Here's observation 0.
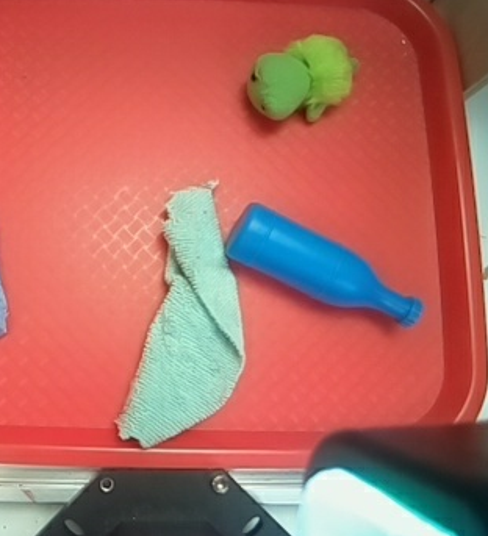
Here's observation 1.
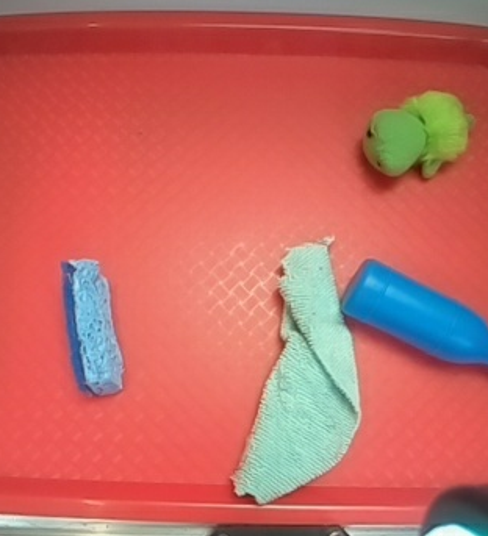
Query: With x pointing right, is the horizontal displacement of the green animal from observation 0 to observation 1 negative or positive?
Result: positive
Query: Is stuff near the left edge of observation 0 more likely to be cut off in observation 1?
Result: no
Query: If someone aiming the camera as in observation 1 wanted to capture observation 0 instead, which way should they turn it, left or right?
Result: right
